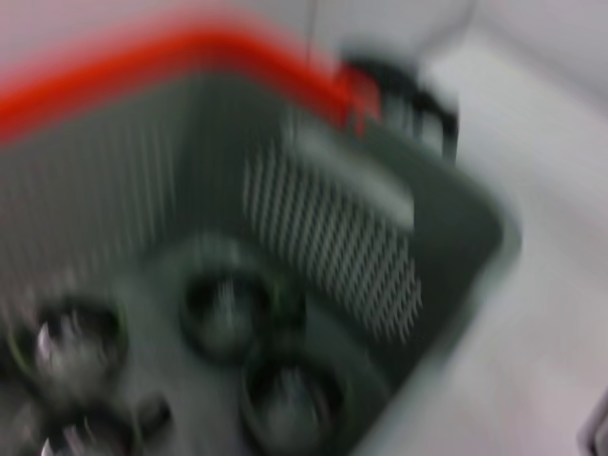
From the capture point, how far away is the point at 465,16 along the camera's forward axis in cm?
80.4

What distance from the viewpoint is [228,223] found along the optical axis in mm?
495

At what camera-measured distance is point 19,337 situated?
1.320 feet

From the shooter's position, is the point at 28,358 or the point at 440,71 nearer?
the point at 28,358

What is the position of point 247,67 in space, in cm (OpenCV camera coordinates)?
(-3.4, -11.0, 39.1)

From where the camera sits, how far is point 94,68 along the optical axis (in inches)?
13.72

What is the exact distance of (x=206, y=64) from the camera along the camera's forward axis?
397 mm

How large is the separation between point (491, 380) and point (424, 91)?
248mm

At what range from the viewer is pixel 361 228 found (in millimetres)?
405

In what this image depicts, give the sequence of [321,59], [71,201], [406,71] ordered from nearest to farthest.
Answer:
[71,201], [406,71], [321,59]

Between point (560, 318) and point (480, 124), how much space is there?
262mm

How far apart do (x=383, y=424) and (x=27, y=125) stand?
253 millimetres

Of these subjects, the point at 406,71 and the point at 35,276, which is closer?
the point at 35,276

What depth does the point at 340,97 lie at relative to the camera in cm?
36.2

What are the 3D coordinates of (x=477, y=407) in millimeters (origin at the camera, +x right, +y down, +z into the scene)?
(138, 135, 448)

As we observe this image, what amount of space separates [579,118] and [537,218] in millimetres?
204

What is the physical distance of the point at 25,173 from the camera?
1.152 feet

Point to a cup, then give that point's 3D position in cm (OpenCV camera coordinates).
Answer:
(229, 308), at (-5.4, 6.0, 45.6)
